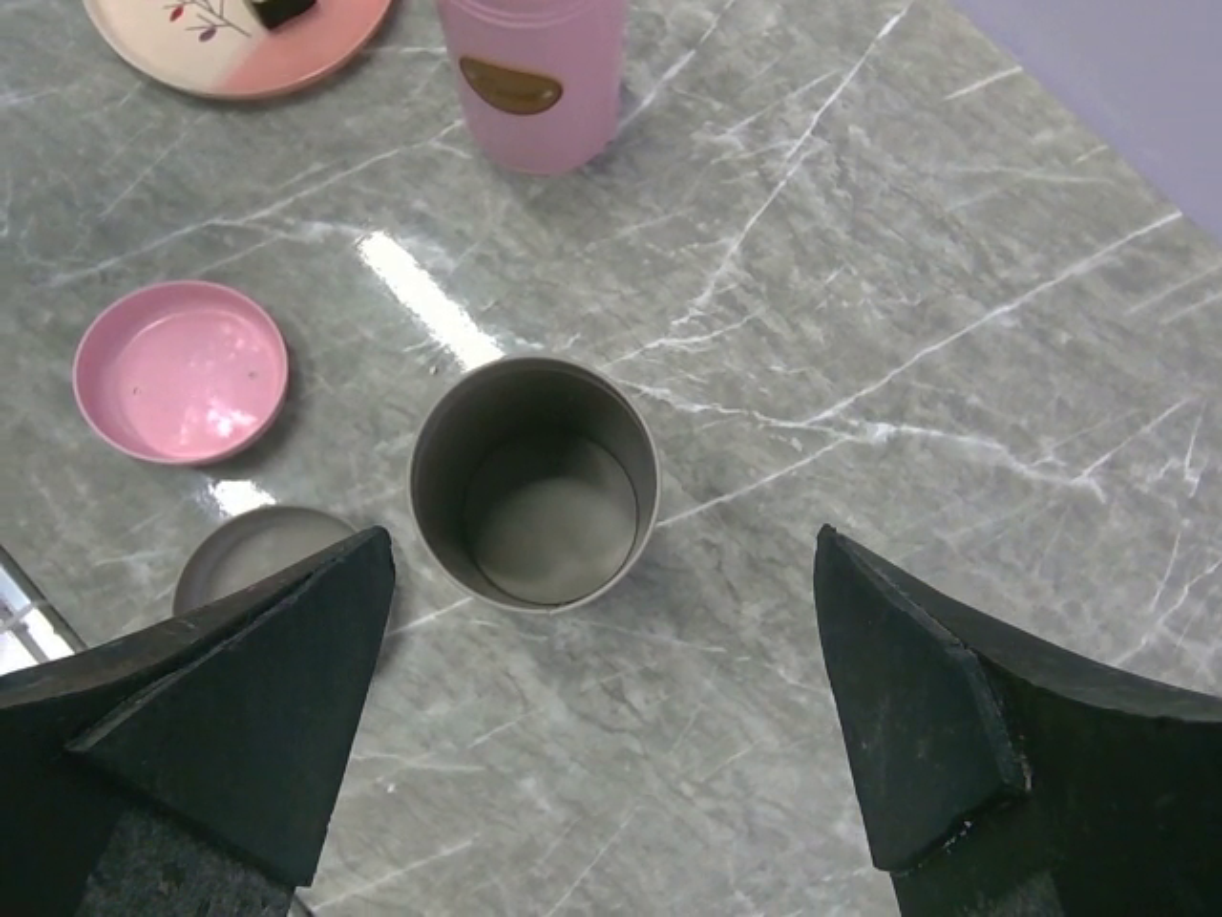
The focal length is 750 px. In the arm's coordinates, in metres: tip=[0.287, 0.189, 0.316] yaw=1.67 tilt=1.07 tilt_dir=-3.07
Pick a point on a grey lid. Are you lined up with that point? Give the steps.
Grey lid: pixel (258, 554)
Where the gripper would land if it went straight down: (600, 584)
Offset right in the image ~ -0.197 m
Offset up in the image ~ 0.016 m
Image right, in the arm's axes = (cos(yaw), sin(yaw)) = (cos(1.67), sin(1.67)) = (-0.099, 0.995)
Image up, in the arm's axes = (-sin(yaw), cos(yaw)) = (-0.995, -0.099)
Move = offset right * image right + offset up * image up = -0.197 * (-0.099, 0.995) + 0.016 * (-0.995, -0.099) = (0.004, -0.198) m
Target = tip + move = (0.287, 0.189) + (0.004, -0.198) = (0.291, -0.009) m
Length of the move = sqrt(0.004**2 + (-0.198)**2) = 0.198 m
Lined up (within 0.02 m)? 0.198 >= 0.02, so no
